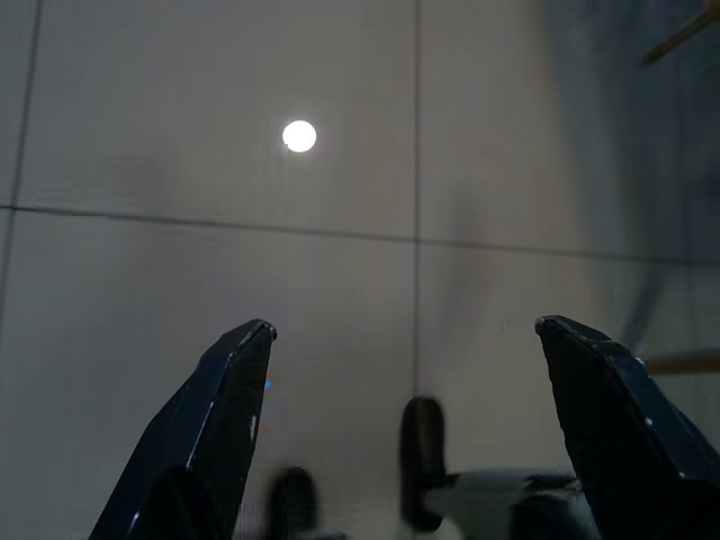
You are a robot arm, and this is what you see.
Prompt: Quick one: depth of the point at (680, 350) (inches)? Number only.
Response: 34.3

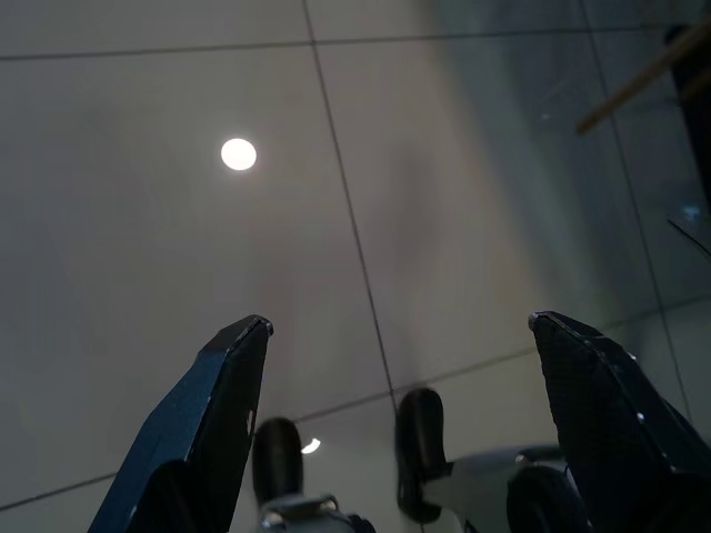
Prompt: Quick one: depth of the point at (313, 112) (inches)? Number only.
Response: 28.5

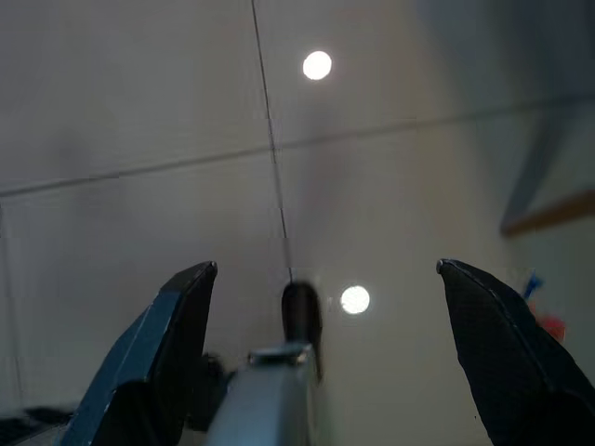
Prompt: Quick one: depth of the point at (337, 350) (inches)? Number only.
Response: 25.7

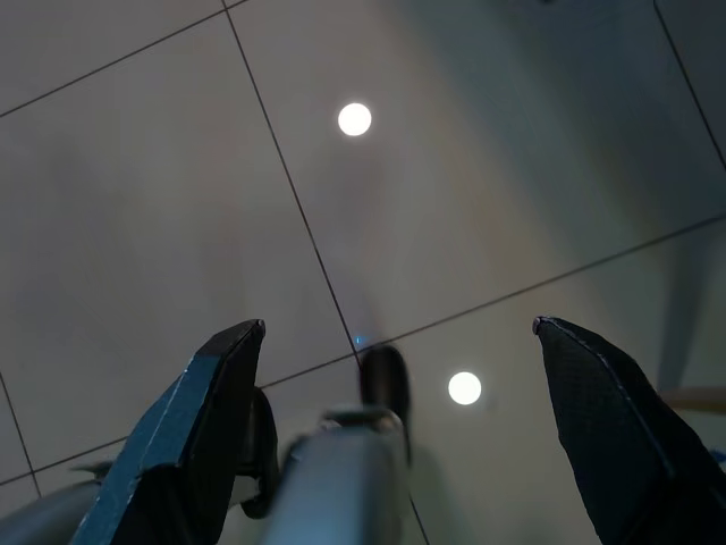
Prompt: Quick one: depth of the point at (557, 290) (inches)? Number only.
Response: 26.5

